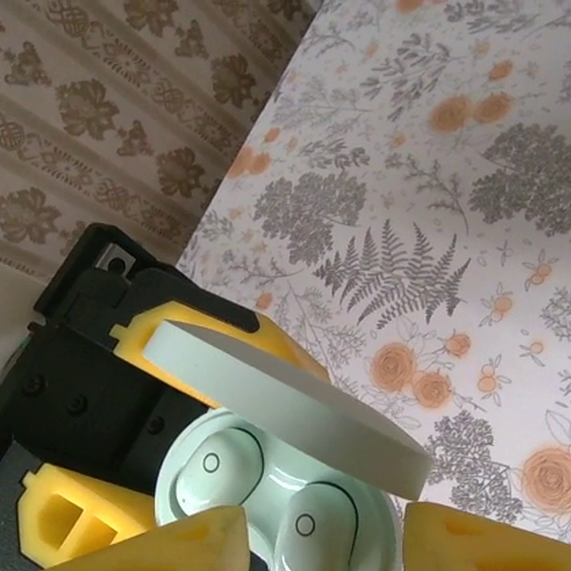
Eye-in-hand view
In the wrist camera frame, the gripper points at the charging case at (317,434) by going up.
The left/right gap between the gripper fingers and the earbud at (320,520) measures 0.1 cm left.
